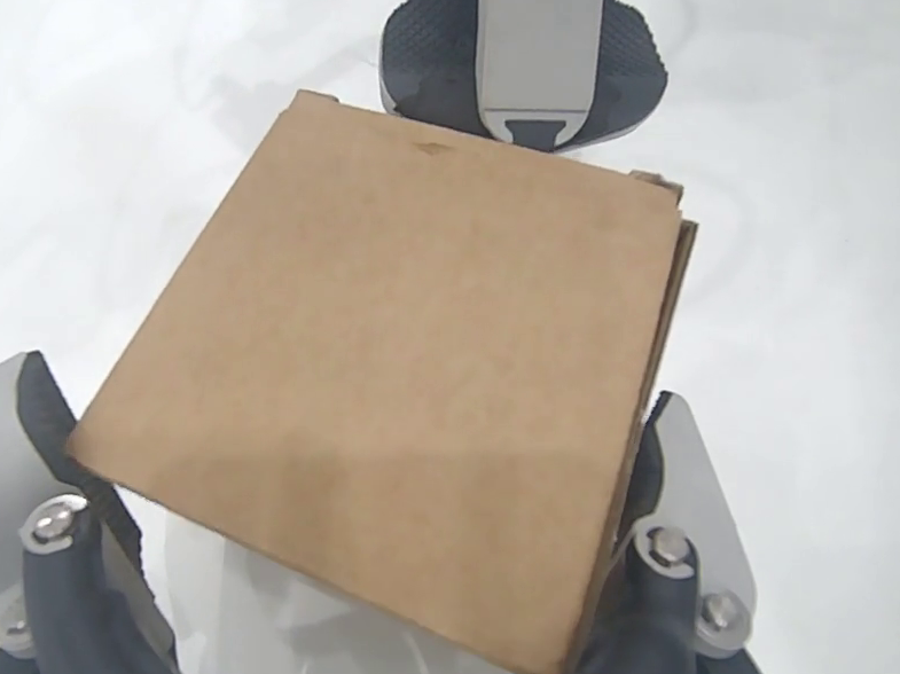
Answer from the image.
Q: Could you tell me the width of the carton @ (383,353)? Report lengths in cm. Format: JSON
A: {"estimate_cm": 8.5}
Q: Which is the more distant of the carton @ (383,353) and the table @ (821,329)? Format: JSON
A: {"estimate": "table"}
